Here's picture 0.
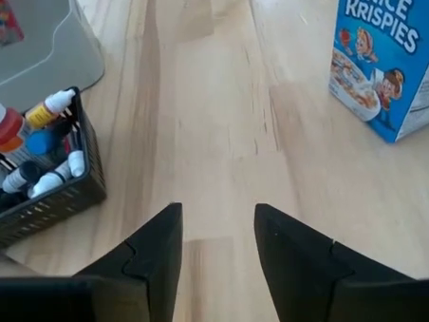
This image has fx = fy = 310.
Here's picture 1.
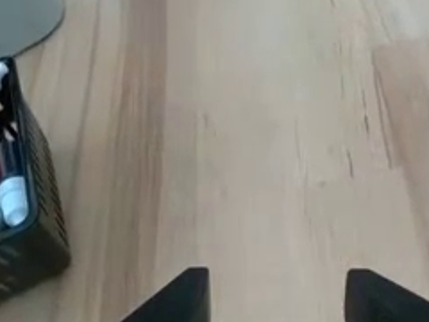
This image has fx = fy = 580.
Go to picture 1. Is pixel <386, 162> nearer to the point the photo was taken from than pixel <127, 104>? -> yes
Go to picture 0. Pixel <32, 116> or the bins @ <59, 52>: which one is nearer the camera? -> pixel <32, 116>
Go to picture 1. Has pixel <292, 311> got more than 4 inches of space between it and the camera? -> yes
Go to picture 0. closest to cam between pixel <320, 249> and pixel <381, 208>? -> pixel <320, 249>
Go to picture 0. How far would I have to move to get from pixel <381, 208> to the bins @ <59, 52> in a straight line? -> 13.2 inches
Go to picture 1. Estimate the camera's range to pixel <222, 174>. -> 10.9 inches
